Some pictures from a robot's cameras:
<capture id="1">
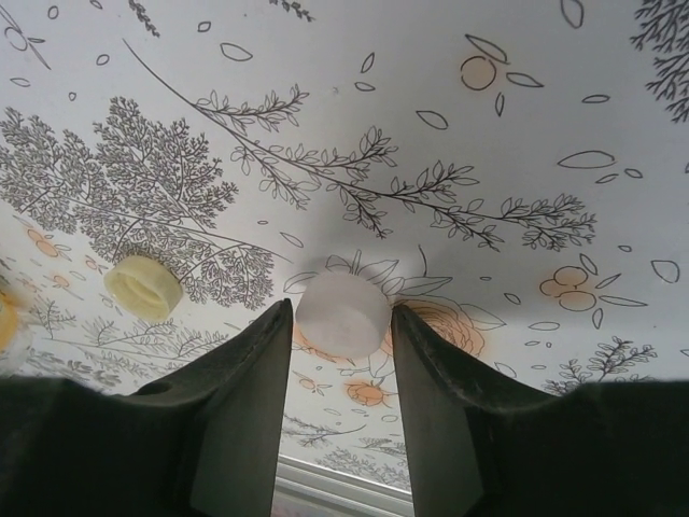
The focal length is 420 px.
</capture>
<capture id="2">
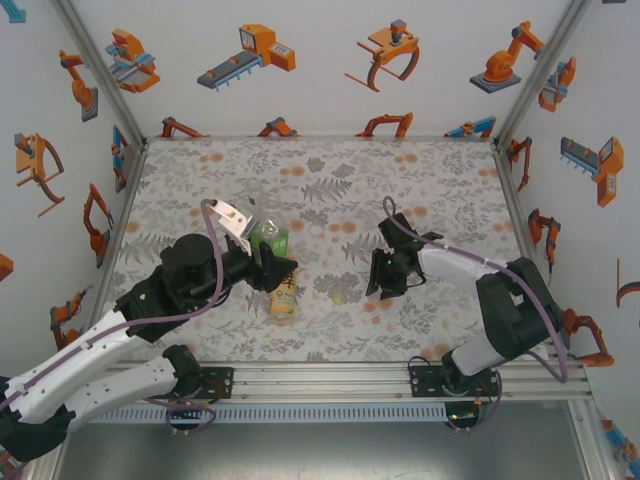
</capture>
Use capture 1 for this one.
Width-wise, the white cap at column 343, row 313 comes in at 31 millimeters.
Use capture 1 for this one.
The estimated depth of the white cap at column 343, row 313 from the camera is 139 millimeters.
